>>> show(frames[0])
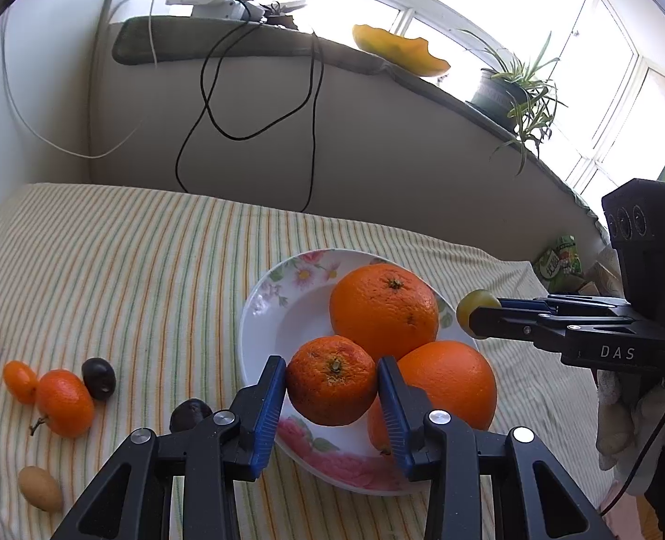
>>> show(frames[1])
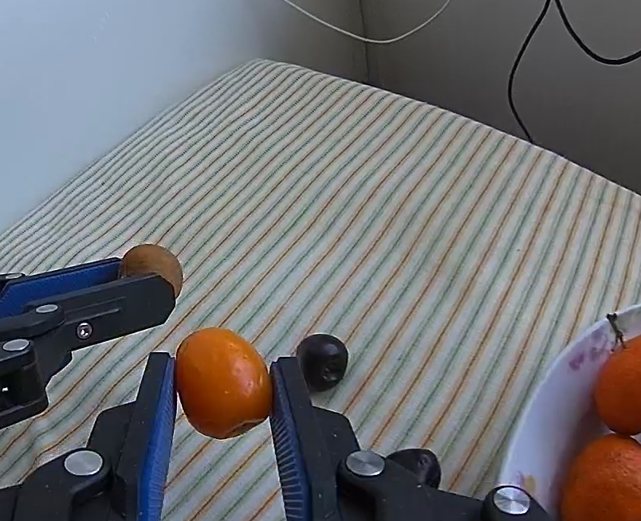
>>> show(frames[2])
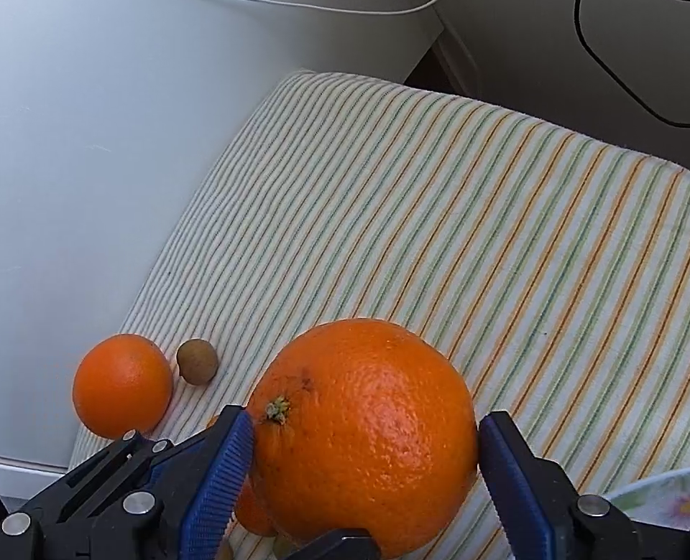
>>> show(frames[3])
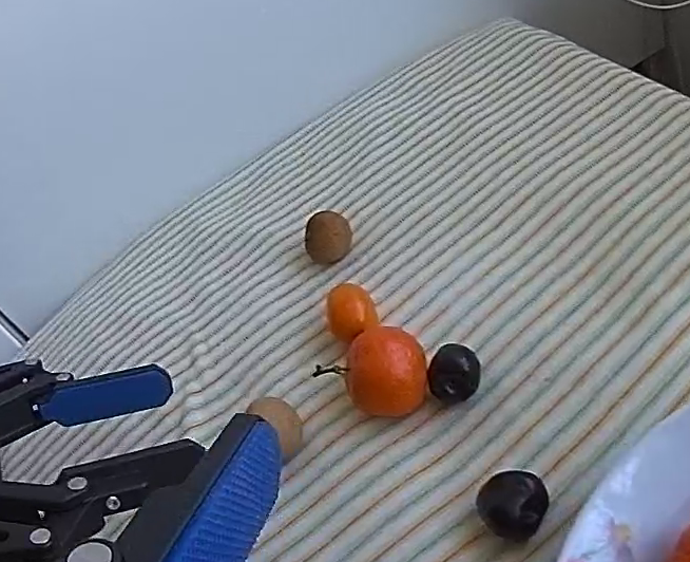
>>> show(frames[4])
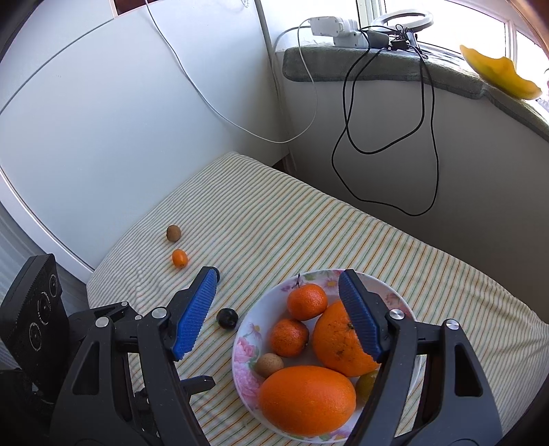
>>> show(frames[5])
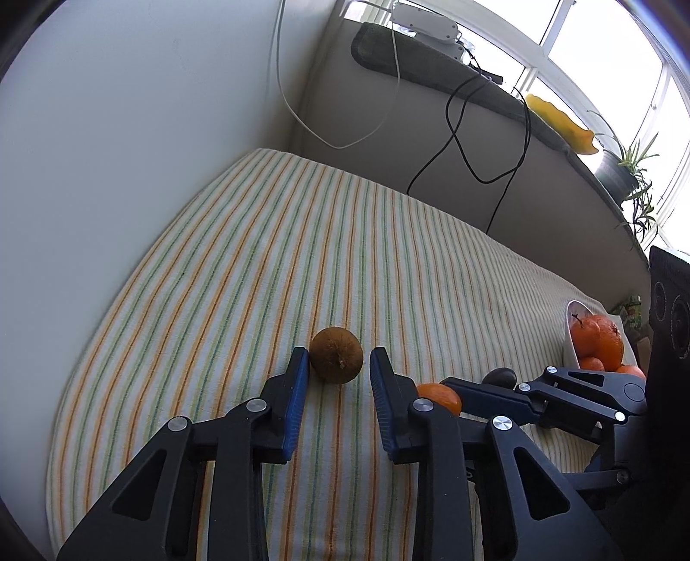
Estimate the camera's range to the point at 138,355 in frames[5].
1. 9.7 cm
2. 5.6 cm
1
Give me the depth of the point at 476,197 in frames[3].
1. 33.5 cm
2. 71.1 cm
1
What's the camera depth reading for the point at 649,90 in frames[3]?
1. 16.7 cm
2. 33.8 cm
2
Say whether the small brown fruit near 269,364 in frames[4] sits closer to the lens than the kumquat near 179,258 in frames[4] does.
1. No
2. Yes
2
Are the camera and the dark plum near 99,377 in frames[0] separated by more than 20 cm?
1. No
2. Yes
1
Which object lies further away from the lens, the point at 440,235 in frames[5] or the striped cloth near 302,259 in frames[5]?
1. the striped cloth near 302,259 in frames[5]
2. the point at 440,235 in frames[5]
2
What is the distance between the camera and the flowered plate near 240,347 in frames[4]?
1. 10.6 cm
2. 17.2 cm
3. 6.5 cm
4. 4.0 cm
2
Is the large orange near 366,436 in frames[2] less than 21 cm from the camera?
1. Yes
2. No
1
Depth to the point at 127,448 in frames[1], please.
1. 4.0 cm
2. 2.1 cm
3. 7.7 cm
3
